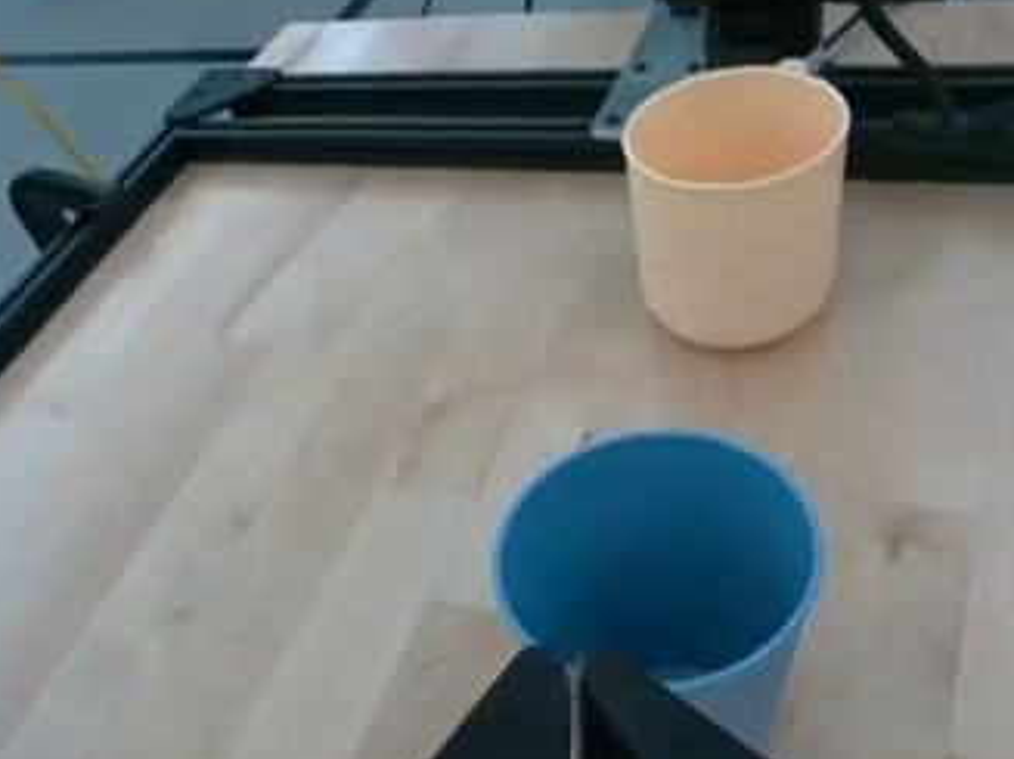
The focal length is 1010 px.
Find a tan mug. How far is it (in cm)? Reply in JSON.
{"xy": [736, 137], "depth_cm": 42.3}
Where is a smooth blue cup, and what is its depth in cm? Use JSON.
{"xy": [662, 534], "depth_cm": 29.6}
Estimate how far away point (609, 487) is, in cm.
28.5
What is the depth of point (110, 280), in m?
0.588
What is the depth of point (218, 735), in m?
0.372
